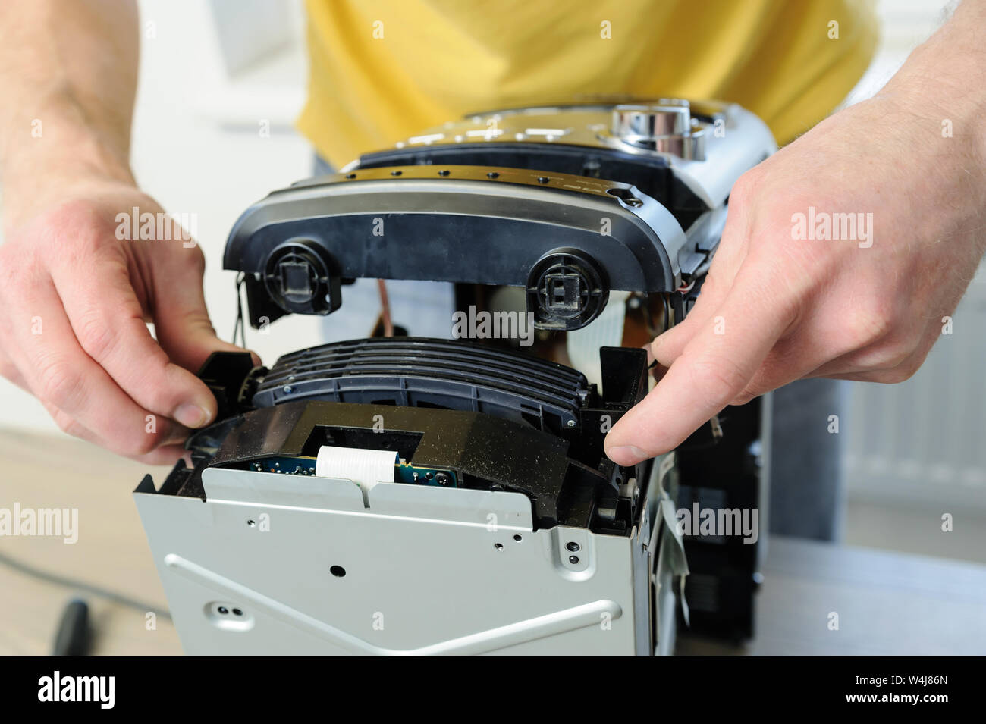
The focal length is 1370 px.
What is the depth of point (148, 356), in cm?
60.5
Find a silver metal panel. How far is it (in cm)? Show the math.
Position in the image: (387, 571)
Edges: (151, 548), (632, 595)
Span in pixels = sqrt((632 - 151)^2 + (595 - 548)^2) = 483 px
Physical span ≈ 19.3 cm
Depth = focal length * physical span / span in pixels = 1370 * 19.3 / 483 = 54.7 cm
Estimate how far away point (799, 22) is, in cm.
76.2
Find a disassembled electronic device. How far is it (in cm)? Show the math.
Position in the image: (470, 418)
Edges: (243, 650), (742, 108)
Span in pixels = sqrt((742 - 243)^2 + (650 - 108)^2) = 737 px
Physical span ≈ 29.9 cm
Depth = focal length * physical span / span in pixels = 1370 * 29.9 / 737 = 55.6 cm
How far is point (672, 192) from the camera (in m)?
0.607
